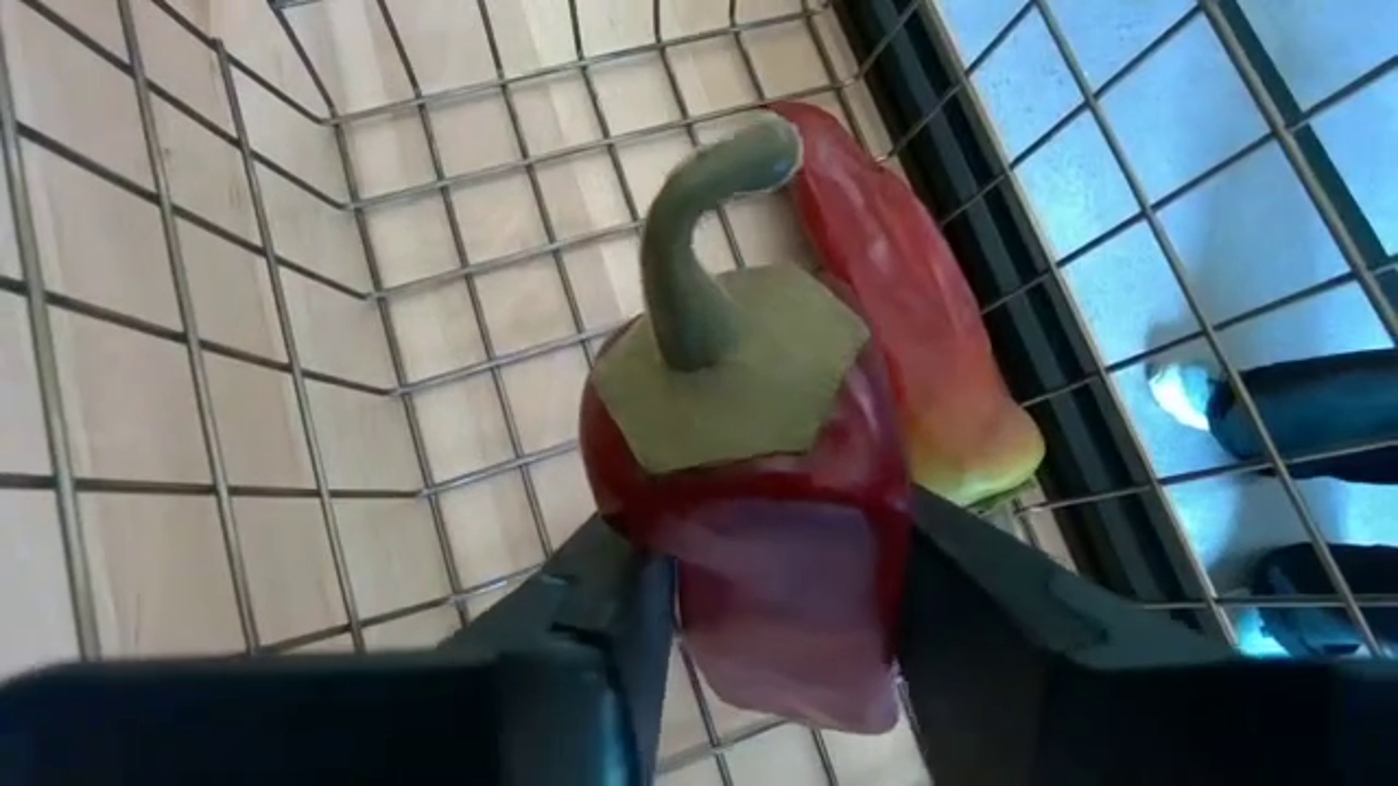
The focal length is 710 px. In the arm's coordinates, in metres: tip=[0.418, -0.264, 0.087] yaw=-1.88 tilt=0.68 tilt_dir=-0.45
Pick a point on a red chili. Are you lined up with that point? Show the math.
Red chili: at (798, 437)
Spot straight below the gripper: (765, 514)
Offset right in the picture ≈ -0.004 m
Offset up in the picture ≈ 0.004 m
Picture right, in the arm's axes = (cos(yaw), sin(yaw)) = (cos(-1.88), sin(-1.88)) = (-0.304, -0.953)
Picture up, in the arm's axes = (-sin(yaw), cos(yaw)) = (0.953, -0.304)
Move = offset right * picture right + offset up * picture up = -0.004 * (-0.304, -0.953) + 0.004 * (0.953, -0.304) = (0.005, 0.003) m
New position = tip + move = (0.418, -0.264) + (0.005, 0.003) = (0.423, -0.261) m
Distance to move = sqrt(0.005^2 + 0.003^2) = 0.006 m
Lined up (within 0.02 m)? 0.006 < 0.02, so yes
